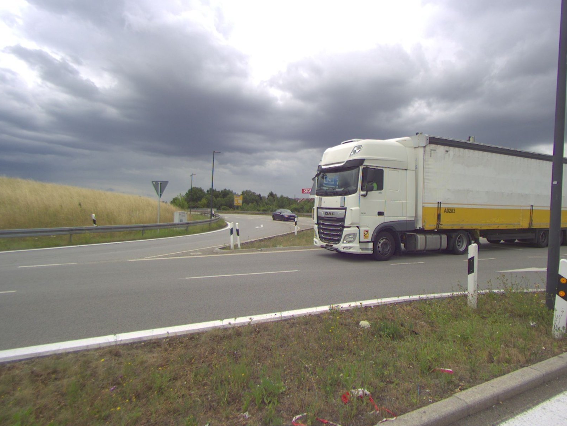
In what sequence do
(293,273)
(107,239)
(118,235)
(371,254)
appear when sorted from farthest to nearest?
(118,235), (107,239), (371,254), (293,273)

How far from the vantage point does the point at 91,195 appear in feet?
93.2

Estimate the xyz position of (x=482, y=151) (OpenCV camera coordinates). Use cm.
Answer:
(767, -229, 1332)

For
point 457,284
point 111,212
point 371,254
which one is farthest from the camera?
point 111,212

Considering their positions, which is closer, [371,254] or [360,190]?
[360,190]

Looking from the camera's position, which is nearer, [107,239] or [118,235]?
[107,239]

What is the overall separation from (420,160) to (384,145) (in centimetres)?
161

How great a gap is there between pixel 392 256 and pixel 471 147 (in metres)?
5.37

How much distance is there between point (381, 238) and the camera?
11.2 meters

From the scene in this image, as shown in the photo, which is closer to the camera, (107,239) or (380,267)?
(380,267)

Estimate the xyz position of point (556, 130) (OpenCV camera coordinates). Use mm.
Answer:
(4078, -1184, 5142)

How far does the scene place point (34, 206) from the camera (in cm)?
2136

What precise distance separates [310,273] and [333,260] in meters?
2.40

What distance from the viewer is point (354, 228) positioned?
1120 centimetres

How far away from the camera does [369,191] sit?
10931 mm

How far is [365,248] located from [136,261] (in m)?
6.91

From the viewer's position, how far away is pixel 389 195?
37.0 ft

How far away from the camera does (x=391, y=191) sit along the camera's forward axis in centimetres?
1132

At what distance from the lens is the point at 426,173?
12148mm

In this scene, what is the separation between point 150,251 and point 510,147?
47.8 feet

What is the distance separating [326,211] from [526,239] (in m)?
12.5

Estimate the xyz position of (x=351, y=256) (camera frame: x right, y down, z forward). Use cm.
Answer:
(227, 139, 1148)

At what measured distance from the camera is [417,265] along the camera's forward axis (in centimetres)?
966
